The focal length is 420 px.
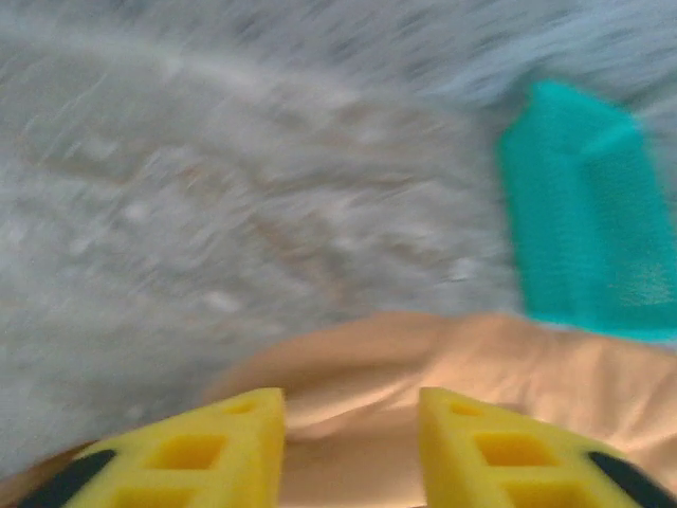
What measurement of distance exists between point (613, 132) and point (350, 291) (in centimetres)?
53.7

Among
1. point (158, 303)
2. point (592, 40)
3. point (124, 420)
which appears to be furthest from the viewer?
point (592, 40)

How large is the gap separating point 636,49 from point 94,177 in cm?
71.6

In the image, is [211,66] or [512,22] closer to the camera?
[211,66]

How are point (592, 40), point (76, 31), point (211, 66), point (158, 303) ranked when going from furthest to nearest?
point (592, 40), point (211, 66), point (76, 31), point (158, 303)

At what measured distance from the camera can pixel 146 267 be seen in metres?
0.366

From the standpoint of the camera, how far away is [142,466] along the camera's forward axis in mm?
60

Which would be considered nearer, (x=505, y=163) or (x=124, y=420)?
(x=124, y=420)

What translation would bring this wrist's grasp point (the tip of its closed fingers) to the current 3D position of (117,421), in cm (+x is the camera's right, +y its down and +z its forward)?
(-18.1, 9.8, 23.4)

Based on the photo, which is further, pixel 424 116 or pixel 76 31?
pixel 424 116

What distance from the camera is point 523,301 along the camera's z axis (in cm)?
57.6

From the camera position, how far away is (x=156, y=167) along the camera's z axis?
0.393 m

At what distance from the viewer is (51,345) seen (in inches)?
12.56

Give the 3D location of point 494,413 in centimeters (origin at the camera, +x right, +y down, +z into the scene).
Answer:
(2.8, 2.9, 7.6)

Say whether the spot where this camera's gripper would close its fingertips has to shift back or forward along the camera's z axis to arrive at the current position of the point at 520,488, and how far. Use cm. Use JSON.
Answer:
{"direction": "back", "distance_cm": 3.6}

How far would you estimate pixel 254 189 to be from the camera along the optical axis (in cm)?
43.5

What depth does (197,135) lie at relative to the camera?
42.1 cm

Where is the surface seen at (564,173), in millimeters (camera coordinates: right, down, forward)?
(380, -140, 710)

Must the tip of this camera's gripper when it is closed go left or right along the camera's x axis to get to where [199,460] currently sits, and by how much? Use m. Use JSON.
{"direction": "left", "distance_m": 0.027}

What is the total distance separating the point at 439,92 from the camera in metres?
0.608

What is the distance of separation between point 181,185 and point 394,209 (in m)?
0.249

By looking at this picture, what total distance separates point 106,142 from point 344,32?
280 mm

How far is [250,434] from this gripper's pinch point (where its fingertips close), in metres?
0.030

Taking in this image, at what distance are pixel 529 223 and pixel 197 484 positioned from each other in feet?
1.909

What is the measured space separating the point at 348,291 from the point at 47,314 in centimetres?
27.3

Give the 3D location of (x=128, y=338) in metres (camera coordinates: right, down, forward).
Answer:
(-0.180, 0.070, 0.345)

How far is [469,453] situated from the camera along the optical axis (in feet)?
0.207
